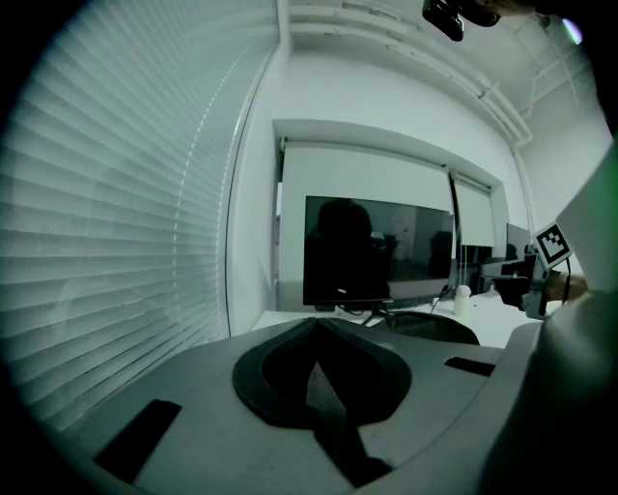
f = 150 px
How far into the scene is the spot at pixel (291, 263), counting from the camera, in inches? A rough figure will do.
31 in
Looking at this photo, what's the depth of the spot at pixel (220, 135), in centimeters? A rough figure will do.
31 cm
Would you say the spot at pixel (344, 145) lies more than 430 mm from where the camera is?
yes
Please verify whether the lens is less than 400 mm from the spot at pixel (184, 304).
yes
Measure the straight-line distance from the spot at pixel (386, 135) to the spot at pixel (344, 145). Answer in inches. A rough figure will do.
11 in
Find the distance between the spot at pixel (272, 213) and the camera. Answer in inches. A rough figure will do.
34 in
